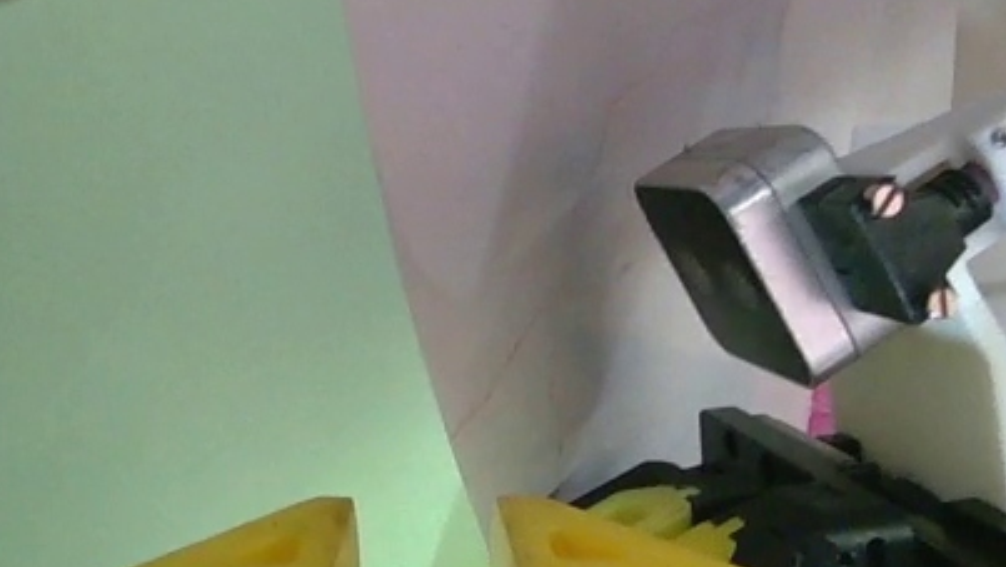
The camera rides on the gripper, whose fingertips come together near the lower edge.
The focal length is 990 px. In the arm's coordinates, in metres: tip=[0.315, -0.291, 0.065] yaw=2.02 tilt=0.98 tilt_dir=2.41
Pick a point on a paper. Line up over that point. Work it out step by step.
Paper: at (8, 333)
Where the gripper would land: (112, 436)
Gap right in the picture ≈ -0.013 m
Gap up in the picture ≈ 0.016 m
Picture right, in the arm's axes = (cos(yaw), sin(yaw)) = (cos(2.02), sin(2.02)) = (-0.434, 0.901)
Picture up, in the arm's axes = (-sin(yaw), cos(yaw)) = (-0.901, -0.434)
Move = gap right × picture right + gap up × picture up = -0.013 × (-0.434, 0.901) + 0.016 × (-0.901, -0.434) = (-0.009, -0.019) m
New position = tip + move = (0.315, -0.291) + (-0.009, -0.019) = (0.306, -0.310) m
Length of the move = √((-0.009)² + (-0.019)²) = 0.021 m
Already lined up (within 0.02 m)? 0.021 ≥ 0.02, so no
